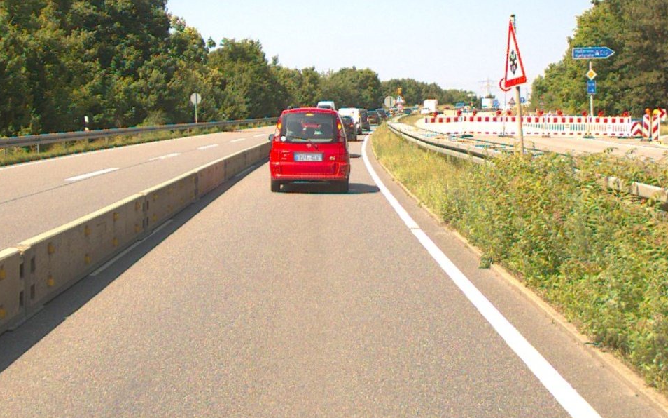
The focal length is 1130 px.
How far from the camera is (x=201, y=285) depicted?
10.4 m

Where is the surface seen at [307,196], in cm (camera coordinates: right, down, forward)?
(-53, -24, 2176)

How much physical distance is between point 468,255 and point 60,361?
641 cm

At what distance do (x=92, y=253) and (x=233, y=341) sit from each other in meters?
3.32

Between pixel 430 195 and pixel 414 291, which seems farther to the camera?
pixel 430 195

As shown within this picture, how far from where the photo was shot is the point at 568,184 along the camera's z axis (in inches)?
418

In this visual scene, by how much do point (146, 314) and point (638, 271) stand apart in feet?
12.1

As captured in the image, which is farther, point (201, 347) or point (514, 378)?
point (201, 347)

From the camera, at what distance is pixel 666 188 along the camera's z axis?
915 centimetres

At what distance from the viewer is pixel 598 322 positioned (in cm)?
782

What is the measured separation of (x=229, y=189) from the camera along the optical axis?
23395mm

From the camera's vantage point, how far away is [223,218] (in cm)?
1691

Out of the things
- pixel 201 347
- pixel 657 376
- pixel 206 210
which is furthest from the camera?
pixel 206 210

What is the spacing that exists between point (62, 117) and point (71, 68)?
31.2 ft

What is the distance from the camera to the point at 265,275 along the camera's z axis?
35.8 ft

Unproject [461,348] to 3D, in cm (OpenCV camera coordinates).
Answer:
(85, 88, 762)

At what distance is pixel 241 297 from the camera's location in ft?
31.3

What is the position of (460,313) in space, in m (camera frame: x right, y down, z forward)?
(0.99, 0.77, 8.90)

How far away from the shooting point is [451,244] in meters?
13.9

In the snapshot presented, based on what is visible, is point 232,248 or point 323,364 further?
point 232,248

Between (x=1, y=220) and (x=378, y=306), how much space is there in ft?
28.3

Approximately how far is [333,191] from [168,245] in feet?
33.6

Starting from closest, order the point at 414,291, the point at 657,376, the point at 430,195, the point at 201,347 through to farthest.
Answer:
the point at 657,376 → the point at 201,347 → the point at 414,291 → the point at 430,195
